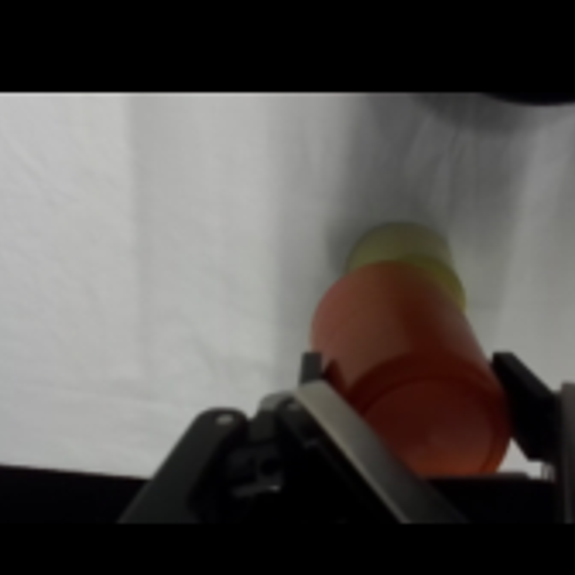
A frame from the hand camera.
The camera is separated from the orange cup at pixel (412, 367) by 12 cm.
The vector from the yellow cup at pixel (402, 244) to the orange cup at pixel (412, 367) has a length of 14 cm.
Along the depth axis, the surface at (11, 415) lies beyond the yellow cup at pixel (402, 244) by 14 cm.
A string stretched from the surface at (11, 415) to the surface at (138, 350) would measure 14 cm.
